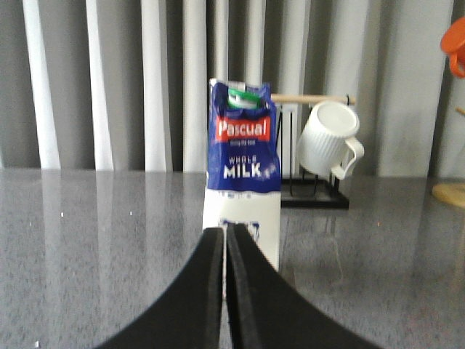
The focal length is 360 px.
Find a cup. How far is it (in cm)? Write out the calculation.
Location: (327, 142)
Opposite edges: (319, 175), (348, 107)
Apparent span = √((348 - 319)² + (175 - 107)²) = 74 px
True span ≈ 11.8 cm
Distance from the camera = focal length × true span / apparent span = 360 × 11.8 / 74 = 57.4 cm
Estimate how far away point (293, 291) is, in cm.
7.5
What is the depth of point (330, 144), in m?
0.543
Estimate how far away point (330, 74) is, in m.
0.750
